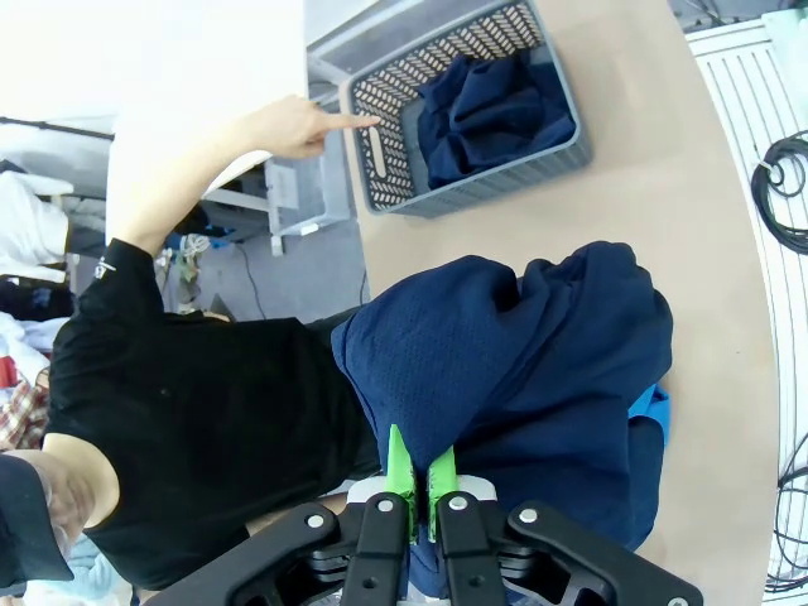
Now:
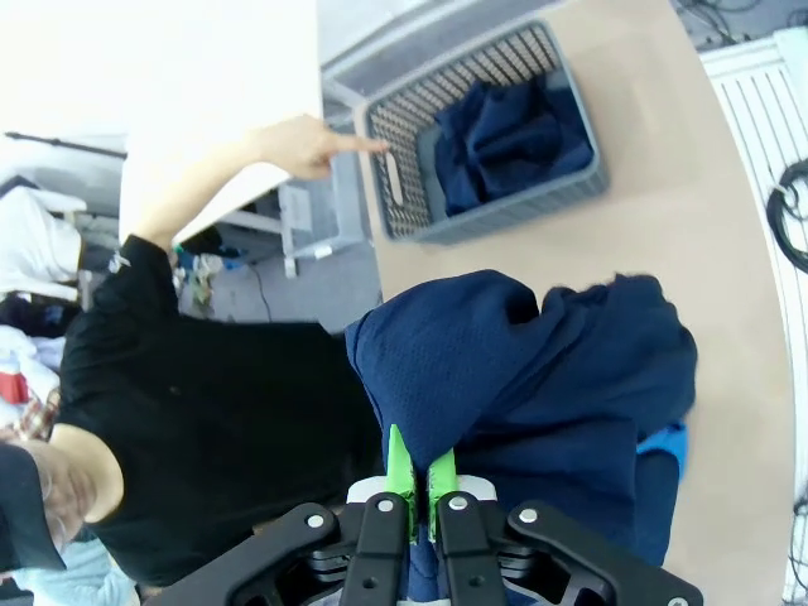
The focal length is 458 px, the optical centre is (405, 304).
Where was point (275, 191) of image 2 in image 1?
[261, 168]
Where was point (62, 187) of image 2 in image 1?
[49, 171]
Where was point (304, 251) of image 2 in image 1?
[291, 229]
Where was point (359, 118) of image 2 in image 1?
[343, 93]
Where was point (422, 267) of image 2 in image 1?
[406, 241]
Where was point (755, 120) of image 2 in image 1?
[740, 98]
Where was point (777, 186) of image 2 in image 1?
[761, 162]
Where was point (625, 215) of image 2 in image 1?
[607, 188]
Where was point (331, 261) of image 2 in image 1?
[317, 238]
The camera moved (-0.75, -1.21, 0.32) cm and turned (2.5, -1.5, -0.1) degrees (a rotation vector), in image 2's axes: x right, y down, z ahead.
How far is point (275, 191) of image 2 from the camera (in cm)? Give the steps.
Same point in image 1: (261, 168)
Lens distortion: too large to triangulate
Depth by eye ≈ 217.8 cm
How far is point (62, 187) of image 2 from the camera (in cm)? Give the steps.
Same point in image 1: (49, 171)
Lens distortion: too large to triangulate
Depth by eye ≈ 261.0 cm
